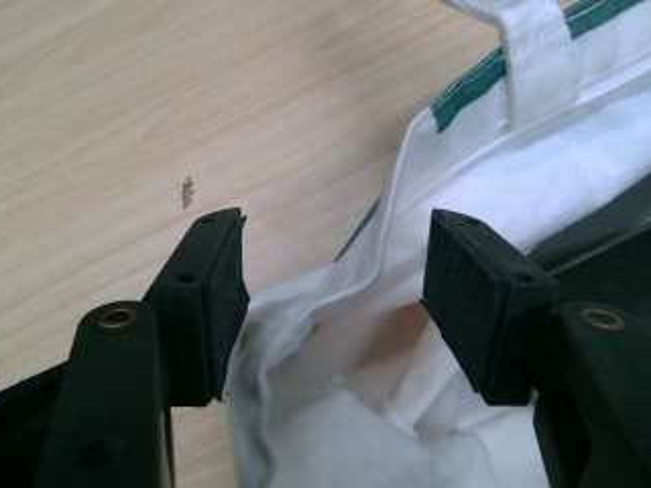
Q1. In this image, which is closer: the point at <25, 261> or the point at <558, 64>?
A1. The point at <558, 64>.

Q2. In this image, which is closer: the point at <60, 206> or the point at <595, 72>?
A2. The point at <595, 72>.

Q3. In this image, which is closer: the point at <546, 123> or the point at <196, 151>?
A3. The point at <546, 123>.

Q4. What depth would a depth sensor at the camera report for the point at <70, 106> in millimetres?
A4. 229 mm.

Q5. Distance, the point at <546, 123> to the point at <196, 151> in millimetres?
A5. 153 mm.

